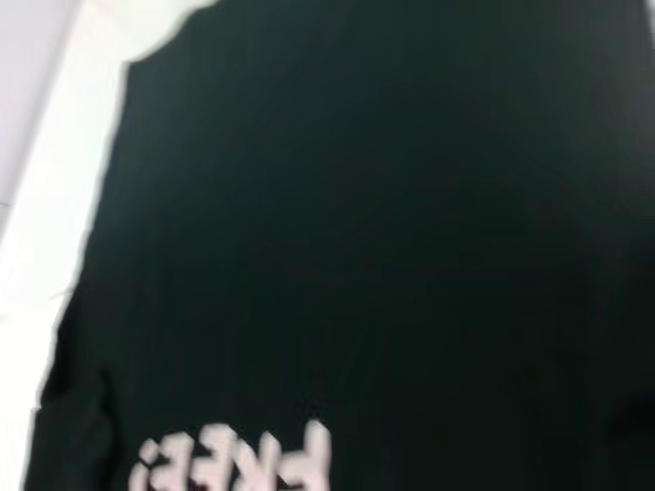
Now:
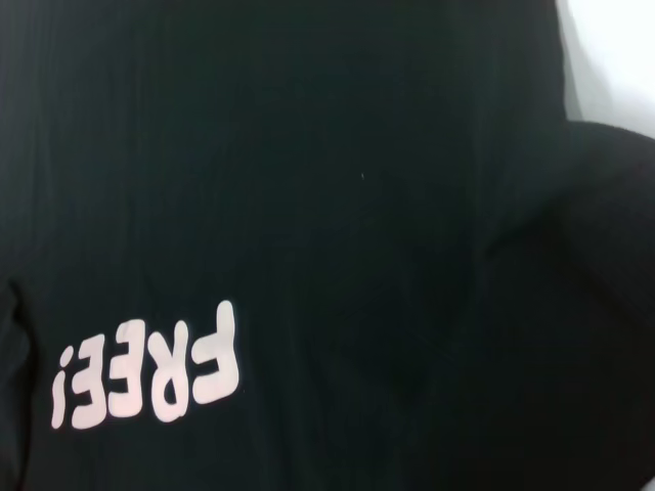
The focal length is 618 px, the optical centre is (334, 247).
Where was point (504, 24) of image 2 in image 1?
[624, 207]
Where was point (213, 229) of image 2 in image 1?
[310, 348]
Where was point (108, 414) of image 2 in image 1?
out of view
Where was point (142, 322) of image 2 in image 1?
[228, 428]
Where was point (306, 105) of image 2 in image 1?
[415, 246]
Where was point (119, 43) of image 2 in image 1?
[232, 155]
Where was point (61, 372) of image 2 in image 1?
[139, 462]
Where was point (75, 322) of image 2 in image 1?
[158, 415]
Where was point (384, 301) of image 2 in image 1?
[487, 456]
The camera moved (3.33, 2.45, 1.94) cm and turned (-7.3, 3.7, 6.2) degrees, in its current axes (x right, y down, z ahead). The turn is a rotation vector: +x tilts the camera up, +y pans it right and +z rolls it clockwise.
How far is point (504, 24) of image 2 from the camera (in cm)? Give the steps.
In image 1: (624, 207)
Lens distortion: small
Without the rotation = (624, 207) rotated by (7.3, -3.7, -6.2) degrees = (572, 100)
Shift in y = 100 - 24 = 76 px
Pixels from centre = 100 - 247 = -147 px
Depth = (focal length * move down - pixels from centre * move ahead) / shift = (618 * 2.45 - (-147) * 1.94) / 76 = (1514.1 - (-285.18)) / 76 = 1799.28 / 76 = 23.7 cm
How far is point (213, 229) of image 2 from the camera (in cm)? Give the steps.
In image 1: (310, 348)
Lens distortion: small
Without the rotation = (310, 348) rotated by (7.3, -3.7, -6.2) degrees = (277, 273)
Shift in x = 277 - 213 = 64 px
Pixels from centre = 277 - 334 = -57 px
Depth = (focal length * move right - pixels from centre * move ahead) / shift = (618 * 3.33 - (-57) * 1.94) / 64 = (2057.94 - (-110.58)) / 64 = 2168.52 / 64 = 33.9 cm
